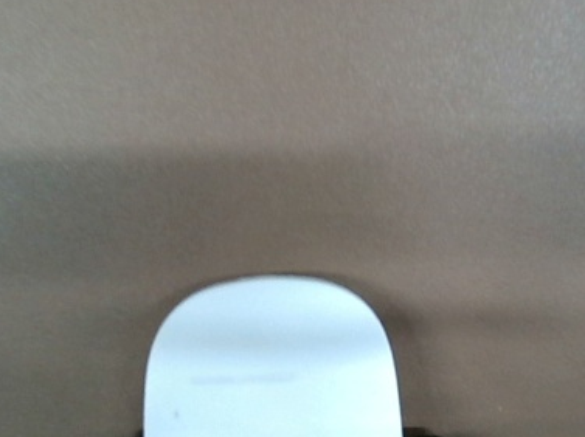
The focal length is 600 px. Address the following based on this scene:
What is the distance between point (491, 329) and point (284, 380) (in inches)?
2.02

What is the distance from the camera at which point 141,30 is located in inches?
5.32

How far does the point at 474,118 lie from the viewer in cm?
13.5

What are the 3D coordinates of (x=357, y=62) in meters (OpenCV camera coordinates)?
(0.015, -0.035, 0.134)

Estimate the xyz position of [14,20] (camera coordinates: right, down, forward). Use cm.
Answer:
(-6.1, -4.4, 13.6)

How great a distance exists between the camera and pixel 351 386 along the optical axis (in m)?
0.13

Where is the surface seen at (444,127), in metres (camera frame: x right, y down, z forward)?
(0.035, -0.021, 0.135)

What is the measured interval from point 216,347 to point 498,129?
0.08 meters

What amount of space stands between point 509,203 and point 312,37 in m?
0.06

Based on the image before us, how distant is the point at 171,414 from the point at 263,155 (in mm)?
61

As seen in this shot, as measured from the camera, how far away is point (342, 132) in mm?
137

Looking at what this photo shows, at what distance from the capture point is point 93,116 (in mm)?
138

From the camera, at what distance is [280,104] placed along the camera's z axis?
0.447 feet

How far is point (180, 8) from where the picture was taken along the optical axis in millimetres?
134

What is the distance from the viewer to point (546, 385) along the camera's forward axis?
0.14m

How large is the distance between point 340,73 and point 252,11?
0.078 ft

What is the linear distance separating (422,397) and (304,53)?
8.6 centimetres

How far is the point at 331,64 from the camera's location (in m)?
0.14
